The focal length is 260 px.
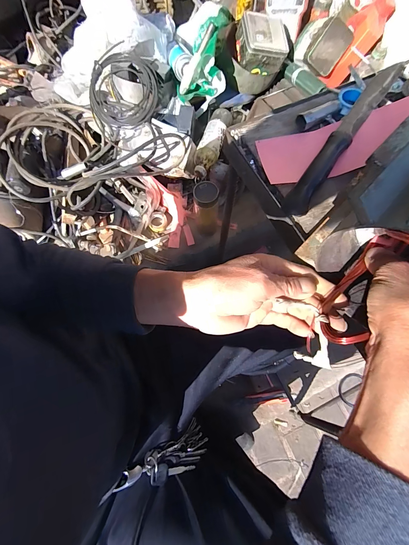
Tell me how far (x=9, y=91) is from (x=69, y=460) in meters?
1.16

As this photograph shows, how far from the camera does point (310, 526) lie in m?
0.15

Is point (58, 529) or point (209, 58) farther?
point (209, 58)

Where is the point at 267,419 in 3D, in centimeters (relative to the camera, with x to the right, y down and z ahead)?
(19.5, 45.7, 80.5)

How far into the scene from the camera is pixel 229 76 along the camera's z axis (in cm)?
73.2

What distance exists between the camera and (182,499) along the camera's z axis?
0.39 m

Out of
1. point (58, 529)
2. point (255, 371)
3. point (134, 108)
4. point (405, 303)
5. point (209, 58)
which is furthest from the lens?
point (134, 108)

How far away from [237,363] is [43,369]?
12.34 inches

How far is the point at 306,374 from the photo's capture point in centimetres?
80.0

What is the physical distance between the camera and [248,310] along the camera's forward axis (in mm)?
232

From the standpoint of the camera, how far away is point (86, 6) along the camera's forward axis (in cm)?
78.3

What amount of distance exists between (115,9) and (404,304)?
39.51 inches

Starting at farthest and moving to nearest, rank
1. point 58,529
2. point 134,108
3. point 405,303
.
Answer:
point 134,108
point 58,529
point 405,303

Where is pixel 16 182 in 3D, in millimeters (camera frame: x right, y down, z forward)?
(-486, -233, 669)

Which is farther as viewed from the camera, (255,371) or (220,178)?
(220,178)

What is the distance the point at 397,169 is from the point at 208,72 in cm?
65.7

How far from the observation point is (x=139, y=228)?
0.81m

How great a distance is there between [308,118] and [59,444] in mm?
506

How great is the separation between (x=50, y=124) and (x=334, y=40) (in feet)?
2.52

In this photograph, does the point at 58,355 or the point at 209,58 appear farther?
the point at 209,58

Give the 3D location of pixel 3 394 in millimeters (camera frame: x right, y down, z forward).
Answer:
(-165, 100, 212)

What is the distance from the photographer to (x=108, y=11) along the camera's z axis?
733mm

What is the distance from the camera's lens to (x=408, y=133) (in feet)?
0.53
